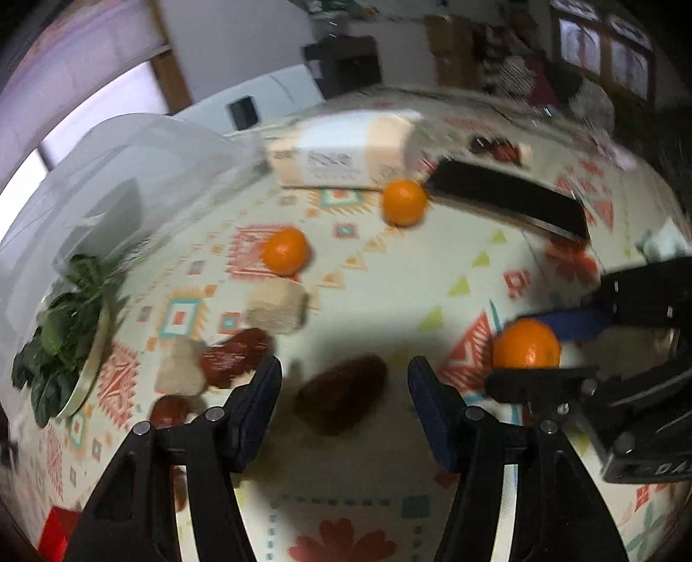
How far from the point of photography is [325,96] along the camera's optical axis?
1.17m

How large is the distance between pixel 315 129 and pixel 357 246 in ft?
0.42

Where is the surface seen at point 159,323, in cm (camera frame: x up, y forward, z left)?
(-2.7, 18.8, 16.0)

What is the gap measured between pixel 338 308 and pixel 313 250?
2.33 inches

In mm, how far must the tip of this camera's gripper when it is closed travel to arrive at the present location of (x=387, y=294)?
53

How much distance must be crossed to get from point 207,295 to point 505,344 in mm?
206

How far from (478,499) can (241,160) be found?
0.34 meters

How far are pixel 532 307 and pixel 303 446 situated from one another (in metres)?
0.15

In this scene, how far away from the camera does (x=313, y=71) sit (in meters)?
1.09

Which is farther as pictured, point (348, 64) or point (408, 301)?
point (348, 64)

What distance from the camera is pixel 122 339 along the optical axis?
18.6 cm

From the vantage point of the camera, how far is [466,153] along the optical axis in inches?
10.26

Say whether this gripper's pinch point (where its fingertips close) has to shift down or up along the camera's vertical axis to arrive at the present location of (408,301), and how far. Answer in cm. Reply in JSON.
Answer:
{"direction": "up", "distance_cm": 2.9}

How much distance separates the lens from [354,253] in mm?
189

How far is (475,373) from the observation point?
12.2 cm

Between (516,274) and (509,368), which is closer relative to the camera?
(509,368)

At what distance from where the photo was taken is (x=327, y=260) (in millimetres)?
190

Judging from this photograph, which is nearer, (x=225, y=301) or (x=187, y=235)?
(x=225, y=301)

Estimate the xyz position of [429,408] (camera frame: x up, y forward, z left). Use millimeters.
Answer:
(-37, 76, -27)

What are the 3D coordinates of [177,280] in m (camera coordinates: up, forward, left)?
(0.011, 0.216, 0.160)

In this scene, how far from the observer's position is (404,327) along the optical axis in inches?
5.79

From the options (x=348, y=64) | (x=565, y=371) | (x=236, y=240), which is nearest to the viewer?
(x=565, y=371)

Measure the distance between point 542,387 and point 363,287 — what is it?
0.393 feet

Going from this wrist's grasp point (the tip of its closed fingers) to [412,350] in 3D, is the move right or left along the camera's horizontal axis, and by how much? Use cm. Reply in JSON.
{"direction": "right", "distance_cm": 3.7}

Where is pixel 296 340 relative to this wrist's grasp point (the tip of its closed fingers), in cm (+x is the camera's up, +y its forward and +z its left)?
(0.5, 2.5, 2.9)

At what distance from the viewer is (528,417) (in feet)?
0.33

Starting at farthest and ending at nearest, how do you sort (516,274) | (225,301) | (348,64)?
(348,64) > (225,301) > (516,274)
